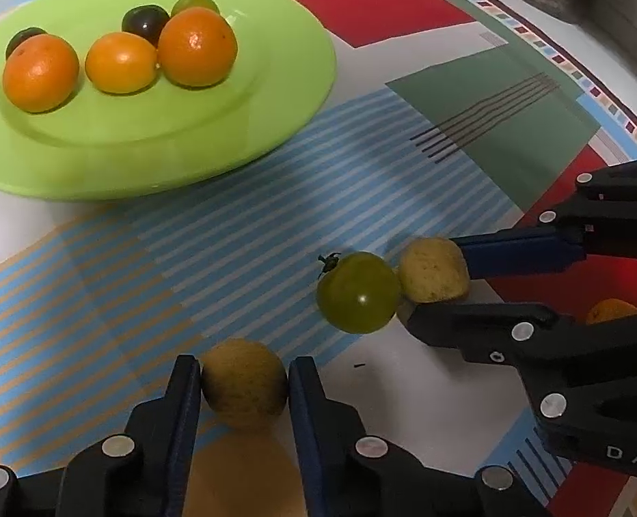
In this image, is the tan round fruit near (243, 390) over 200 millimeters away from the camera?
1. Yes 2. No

2

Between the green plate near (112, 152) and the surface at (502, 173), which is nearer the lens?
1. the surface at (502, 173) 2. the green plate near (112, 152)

2

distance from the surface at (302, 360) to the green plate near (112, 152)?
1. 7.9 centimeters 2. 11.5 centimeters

2

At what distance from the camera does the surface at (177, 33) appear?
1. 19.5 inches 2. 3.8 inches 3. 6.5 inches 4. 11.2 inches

3

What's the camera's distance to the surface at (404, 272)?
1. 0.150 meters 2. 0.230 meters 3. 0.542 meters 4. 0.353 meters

1

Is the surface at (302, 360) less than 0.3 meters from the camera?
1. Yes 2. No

1

